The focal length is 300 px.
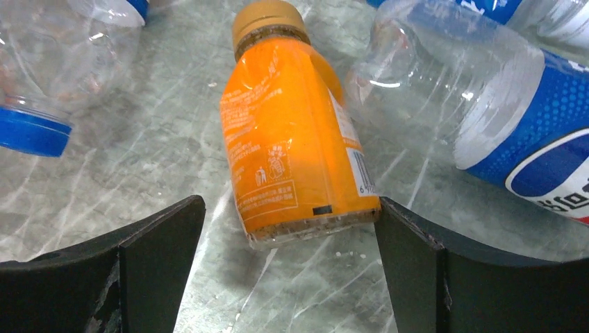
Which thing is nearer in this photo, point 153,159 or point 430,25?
point 430,25

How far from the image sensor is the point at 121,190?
179 mm

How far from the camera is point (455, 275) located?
7.2 centimetres

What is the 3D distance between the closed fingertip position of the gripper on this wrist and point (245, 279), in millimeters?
53

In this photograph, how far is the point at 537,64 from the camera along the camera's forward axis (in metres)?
0.113

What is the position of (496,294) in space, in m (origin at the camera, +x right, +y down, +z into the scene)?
(0.038, 0.025, 0.057)

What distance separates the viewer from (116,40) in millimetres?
170

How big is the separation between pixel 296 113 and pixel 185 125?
9.4 centimetres

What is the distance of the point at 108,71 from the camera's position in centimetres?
16.8

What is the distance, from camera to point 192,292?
0.544ft

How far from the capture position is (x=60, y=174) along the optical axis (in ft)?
0.605

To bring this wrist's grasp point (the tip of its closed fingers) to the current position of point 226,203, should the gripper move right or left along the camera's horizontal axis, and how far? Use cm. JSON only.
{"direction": "left", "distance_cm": 3.6}

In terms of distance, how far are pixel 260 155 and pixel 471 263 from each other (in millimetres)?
78

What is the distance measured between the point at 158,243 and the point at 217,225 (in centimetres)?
6.8

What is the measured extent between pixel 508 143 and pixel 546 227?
7.6cm

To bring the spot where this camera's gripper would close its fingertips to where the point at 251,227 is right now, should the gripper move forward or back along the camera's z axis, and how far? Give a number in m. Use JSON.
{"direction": "back", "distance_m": 0.033}

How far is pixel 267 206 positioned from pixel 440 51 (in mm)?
93

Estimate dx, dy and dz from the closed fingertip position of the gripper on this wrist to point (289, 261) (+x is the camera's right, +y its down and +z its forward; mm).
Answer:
(0, 34, 15)

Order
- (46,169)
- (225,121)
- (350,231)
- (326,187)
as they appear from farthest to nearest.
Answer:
1. (46,169)
2. (350,231)
3. (225,121)
4. (326,187)

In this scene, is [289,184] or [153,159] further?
[153,159]

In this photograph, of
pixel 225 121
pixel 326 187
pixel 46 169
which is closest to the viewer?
pixel 326 187

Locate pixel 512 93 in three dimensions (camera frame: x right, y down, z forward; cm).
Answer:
(8.0, -2.7, 11.3)

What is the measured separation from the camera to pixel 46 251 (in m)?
0.177

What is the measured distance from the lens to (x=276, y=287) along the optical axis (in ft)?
0.535

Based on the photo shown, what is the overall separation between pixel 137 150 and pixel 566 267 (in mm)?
197

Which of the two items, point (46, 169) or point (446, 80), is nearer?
point (446, 80)

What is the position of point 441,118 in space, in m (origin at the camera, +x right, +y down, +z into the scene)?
(0.059, -0.019, 0.125)
